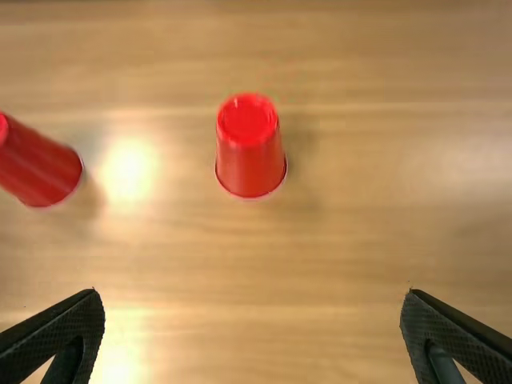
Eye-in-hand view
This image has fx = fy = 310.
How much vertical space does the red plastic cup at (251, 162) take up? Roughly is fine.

11 cm

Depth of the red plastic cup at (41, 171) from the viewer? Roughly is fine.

36 cm

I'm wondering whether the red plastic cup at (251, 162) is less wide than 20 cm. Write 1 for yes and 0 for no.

1

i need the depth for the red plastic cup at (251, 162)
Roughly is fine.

33 cm

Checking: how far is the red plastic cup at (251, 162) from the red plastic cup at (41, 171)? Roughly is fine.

25 cm

